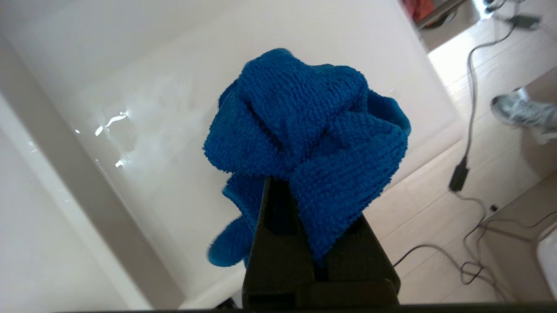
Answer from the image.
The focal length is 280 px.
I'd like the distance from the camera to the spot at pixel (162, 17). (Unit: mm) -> 294 mm.
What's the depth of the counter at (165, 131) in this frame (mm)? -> That's 294 mm.
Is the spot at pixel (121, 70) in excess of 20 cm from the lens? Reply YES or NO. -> YES.
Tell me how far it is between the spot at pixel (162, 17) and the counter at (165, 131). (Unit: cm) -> Approximately 12.0 cm.
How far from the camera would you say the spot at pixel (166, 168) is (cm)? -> Around 29.4 cm.
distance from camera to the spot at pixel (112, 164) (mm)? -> It's roughly 286 mm from the lens.
